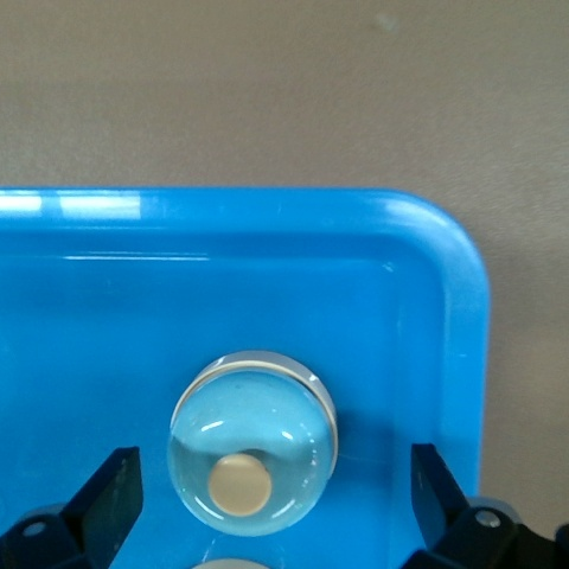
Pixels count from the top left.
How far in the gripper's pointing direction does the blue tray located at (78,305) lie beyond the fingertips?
2.5 cm in the pointing direction.
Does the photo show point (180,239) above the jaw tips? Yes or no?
Yes.
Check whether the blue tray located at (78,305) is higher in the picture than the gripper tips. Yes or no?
Yes.
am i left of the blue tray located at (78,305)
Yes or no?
no
